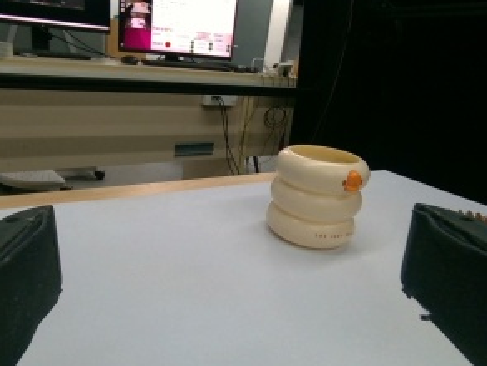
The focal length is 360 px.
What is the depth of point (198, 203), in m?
0.499
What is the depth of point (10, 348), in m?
0.068
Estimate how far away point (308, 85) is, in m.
1.571
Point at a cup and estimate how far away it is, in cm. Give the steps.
Position in the image: (321, 178)
Edges: (271, 186), (360, 207)
Size in the image = sqrt((360 - 271)^2 + (207 - 186)^2) = 91 px
Actual size: about 9.8 cm
Distance from the camera = focal length * actual size / size in the image = 360 * 9.8 / 91 = 38.8 cm
